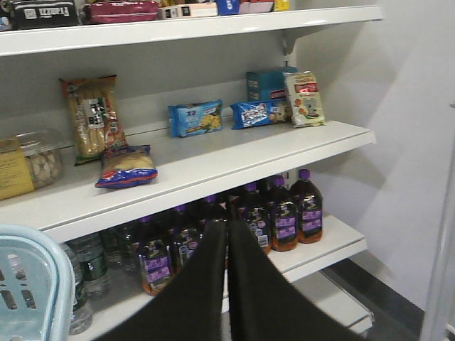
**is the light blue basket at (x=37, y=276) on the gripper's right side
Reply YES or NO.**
NO

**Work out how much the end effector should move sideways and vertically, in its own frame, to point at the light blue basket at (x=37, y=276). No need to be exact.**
left 14 centimeters and down 11 centimeters

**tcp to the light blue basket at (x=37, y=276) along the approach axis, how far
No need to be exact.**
about 12 centimeters

